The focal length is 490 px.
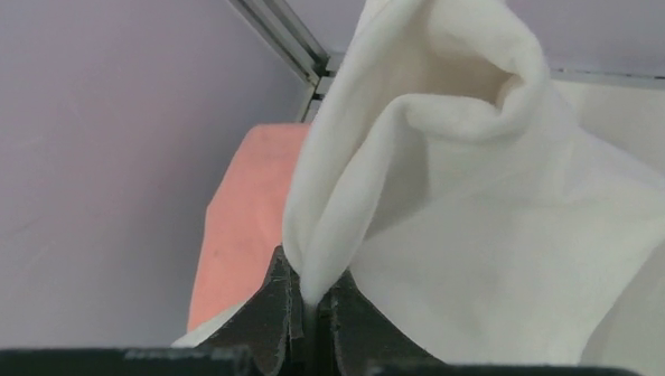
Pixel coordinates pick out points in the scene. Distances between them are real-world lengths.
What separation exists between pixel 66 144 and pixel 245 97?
0.648 feet

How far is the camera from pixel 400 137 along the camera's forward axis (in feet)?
0.435

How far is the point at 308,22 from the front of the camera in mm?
532

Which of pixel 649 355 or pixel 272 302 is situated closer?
pixel 272 302

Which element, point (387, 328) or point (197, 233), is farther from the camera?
point (197, 233)

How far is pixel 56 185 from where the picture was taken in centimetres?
37.0

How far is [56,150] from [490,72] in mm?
346

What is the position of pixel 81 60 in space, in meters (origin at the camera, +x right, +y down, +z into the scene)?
(-0.194, -0.098, 0.367)

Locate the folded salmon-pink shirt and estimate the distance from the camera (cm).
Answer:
(241, 209), 40.6 cm

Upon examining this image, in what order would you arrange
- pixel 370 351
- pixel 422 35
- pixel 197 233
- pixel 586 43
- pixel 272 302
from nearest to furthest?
pixel 370 351, pixel 272 302, pixel 422 35, pixel 586 43, pixel 197 233

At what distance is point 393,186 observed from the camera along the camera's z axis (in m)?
0.141

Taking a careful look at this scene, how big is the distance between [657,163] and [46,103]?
0.449 m

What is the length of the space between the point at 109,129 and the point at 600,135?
15.48 inches

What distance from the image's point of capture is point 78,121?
0.375m

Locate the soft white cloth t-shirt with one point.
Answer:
[489, 209]

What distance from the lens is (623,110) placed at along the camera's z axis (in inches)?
14.87

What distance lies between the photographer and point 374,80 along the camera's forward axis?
0.128 m

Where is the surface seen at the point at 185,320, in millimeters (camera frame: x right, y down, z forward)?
(-157, 142, 507)

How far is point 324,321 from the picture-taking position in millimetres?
89
